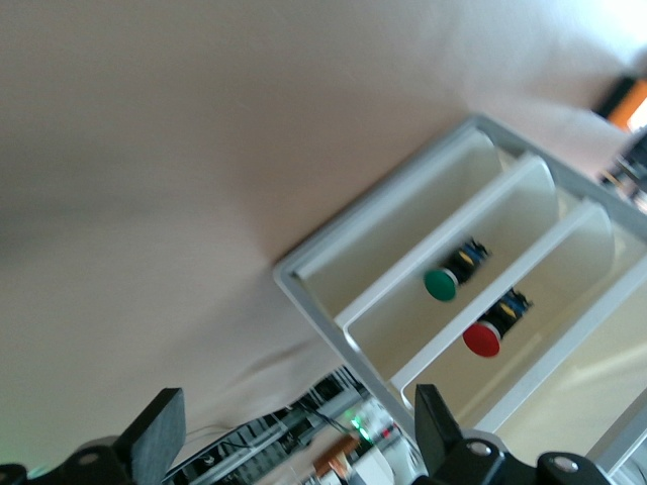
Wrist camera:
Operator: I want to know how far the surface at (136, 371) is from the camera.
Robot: 35.6 cm from the camera.
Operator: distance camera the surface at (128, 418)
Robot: Roughly 40.8 cm from the viewpoint.
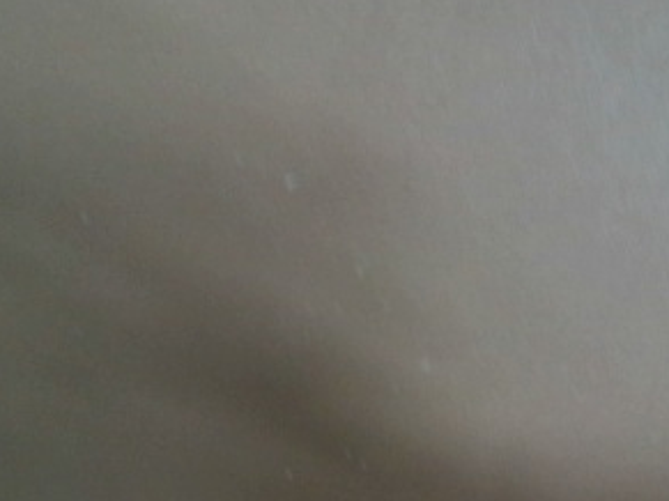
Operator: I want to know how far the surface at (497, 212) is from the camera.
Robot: 25.0 cm from the camera.
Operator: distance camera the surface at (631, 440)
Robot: Roughly 25.5 cm from the viewpoint.
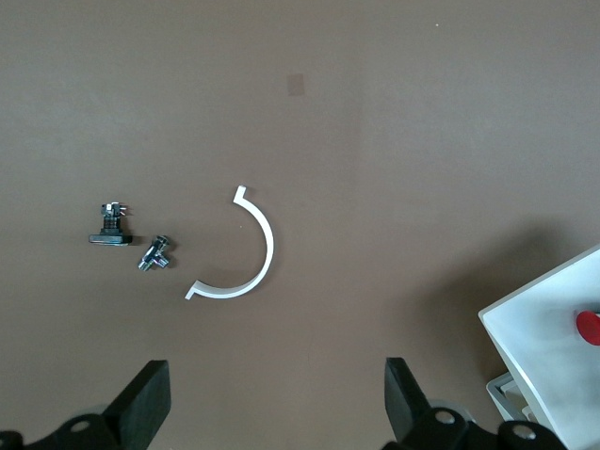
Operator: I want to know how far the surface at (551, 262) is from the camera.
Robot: 56.2 cm from the camera.
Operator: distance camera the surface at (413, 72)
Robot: Roughly 52.7 cm from the viewpoint.
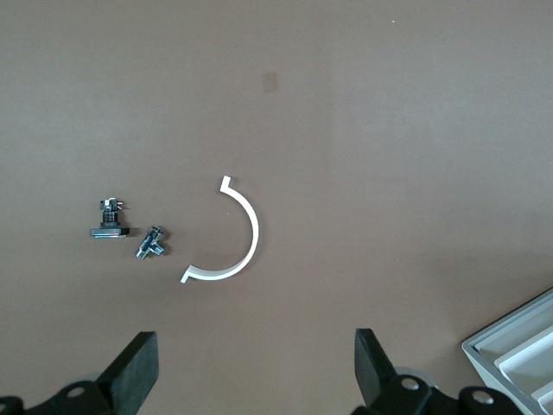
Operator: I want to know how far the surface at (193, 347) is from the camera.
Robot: 60.5 cm from the camera.
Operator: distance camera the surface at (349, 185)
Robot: Roughly 56.3 cm from the viewpoint.
